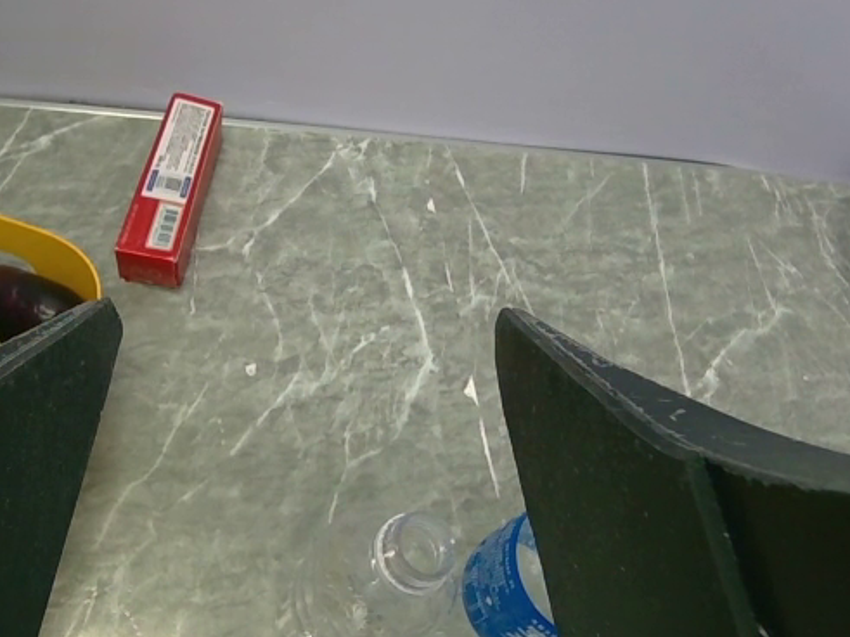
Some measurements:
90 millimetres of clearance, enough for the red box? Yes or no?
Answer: yes
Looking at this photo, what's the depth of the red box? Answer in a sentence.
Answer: The depth is 529 millimetres.
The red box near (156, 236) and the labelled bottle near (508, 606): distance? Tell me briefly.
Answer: ~352 millimetres
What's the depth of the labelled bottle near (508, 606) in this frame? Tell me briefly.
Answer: Somewhere near 320 millimetres.
